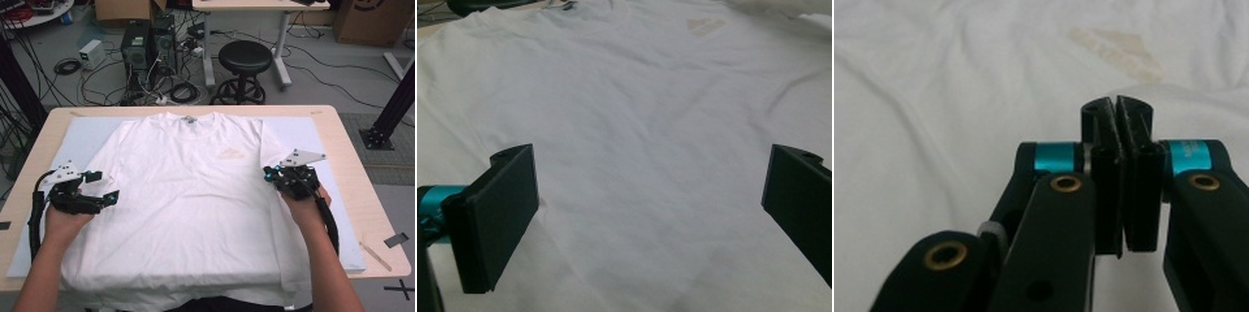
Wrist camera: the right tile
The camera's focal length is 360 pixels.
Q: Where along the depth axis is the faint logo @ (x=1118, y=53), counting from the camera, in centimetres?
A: Depth: 25.5 cm.
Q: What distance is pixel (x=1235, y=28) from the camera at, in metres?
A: I'd say 0.279 m.
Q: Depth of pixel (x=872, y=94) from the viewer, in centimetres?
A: Estimated at 22.5 cm.
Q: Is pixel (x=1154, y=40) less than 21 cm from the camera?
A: no
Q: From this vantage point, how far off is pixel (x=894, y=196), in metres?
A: Looks like 0.187 m.
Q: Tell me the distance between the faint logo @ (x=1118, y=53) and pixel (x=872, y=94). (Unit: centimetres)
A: Just about 16.4 cm.
